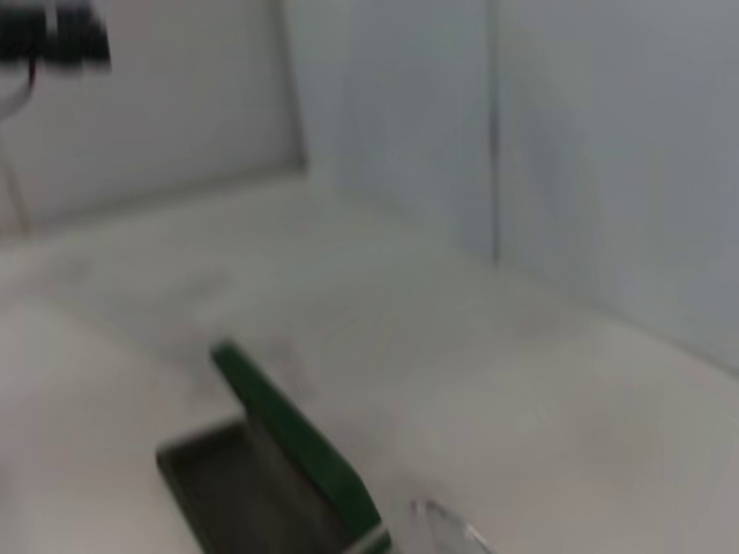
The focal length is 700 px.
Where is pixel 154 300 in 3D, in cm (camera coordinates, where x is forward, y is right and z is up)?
(67.4, -21.4, -2.1)

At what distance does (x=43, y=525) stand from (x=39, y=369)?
0.186 metres

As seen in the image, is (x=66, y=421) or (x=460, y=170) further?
(x=460, y=170)

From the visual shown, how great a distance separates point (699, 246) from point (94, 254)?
61.1 centimetres

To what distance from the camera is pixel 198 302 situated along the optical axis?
666 millimetres

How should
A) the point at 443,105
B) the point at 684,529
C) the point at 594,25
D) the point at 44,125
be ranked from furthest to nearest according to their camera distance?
the point at 44,125 → the point at 443,105 → the point at 594,25 → the point at 684,529

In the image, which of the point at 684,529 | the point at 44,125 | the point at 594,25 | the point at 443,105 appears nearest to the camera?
the point at 684,529

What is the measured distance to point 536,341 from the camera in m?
0.584

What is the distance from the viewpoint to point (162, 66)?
0.893m

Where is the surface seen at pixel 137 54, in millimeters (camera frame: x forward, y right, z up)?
(876, -297, 278)

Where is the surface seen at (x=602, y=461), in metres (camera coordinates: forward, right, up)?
(0.453, 0.144, -0.117)

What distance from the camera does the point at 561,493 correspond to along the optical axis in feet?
1.407

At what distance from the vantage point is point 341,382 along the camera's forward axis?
53.9cm

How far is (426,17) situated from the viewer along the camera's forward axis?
2.127ft

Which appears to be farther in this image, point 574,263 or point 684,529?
point 574,263

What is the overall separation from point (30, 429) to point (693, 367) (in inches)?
19.38

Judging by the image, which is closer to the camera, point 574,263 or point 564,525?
point 564,525

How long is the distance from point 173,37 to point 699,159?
664mm

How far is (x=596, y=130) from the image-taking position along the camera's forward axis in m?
0.536

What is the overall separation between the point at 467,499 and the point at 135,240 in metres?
0.539

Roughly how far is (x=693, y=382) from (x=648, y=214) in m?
0.130

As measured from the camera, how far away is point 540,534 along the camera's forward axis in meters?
0.401

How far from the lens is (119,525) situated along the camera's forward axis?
418 mm
